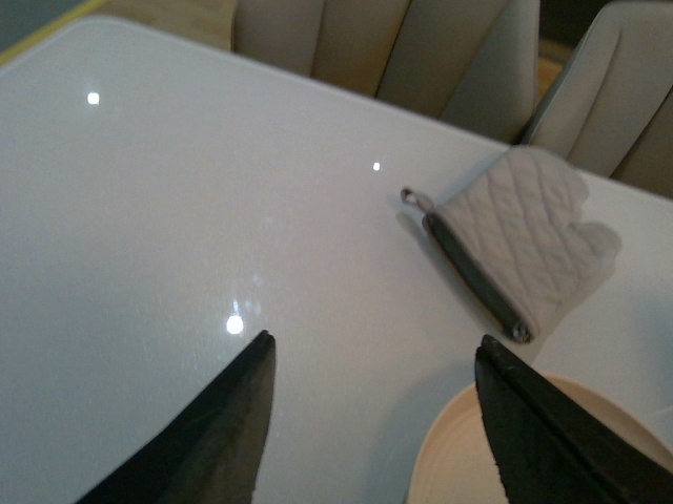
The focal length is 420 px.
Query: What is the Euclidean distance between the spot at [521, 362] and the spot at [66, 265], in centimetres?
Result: 32.2 cm
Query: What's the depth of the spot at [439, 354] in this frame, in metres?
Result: 0.328 m
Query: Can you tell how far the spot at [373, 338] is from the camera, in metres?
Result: 0.324 m
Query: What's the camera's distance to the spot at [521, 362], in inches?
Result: 3.5 in
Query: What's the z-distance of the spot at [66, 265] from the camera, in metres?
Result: 0.306 m
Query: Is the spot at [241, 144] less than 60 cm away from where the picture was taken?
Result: Yes
